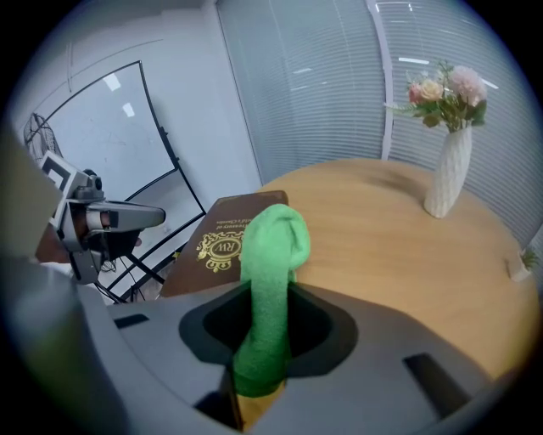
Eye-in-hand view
- Is the camera more than 4.6 centimeters away from the green cloth @ 273,242? Return JSON.
- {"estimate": true}
- What's the camera depth reading for the point at 212,149? Use centimetres. Return JSON.
- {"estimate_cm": 116.2}
- Estimate, in the real 3D scene, the distance from the point at 269,121 to the green cloth @ 273,242. Use centimetres. Return JSON.
- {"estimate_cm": 108.3}
- I'd like the distance from the camera to the point at 269,121. Use centimetres. Return JSON.
- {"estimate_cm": 86.5}
